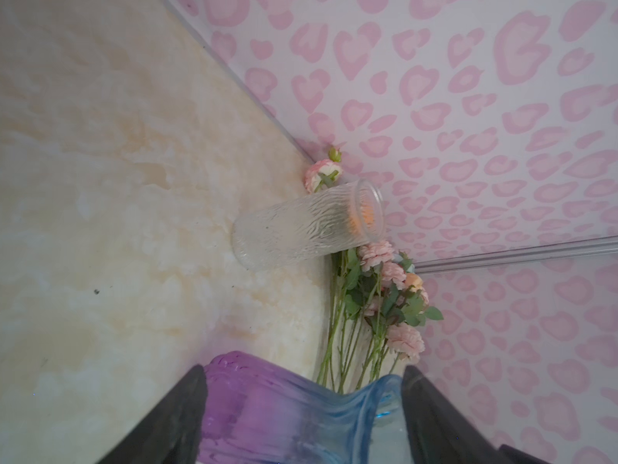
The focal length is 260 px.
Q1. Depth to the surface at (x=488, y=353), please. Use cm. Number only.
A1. 76.1

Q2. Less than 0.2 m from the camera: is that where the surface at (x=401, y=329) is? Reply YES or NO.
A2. NO

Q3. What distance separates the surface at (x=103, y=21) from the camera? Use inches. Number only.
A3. 11.3

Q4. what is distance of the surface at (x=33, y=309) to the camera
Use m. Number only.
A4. 0.204

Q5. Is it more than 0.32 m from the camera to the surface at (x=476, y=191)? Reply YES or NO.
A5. YES

